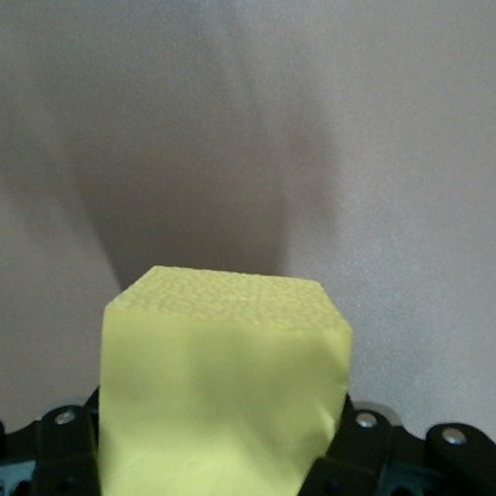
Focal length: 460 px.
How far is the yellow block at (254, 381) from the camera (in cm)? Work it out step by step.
True size ≈ 6.0 cm
Endpoints: (100, 381), (347, 381)
Apparent size = 347 − 100 = 247 px
Distance from the camera = focal length × true size / apparent size = 460 × 6.0 / 247 = 11.2 cm
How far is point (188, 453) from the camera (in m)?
0.112
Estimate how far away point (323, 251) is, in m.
0.197
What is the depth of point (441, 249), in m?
0.195
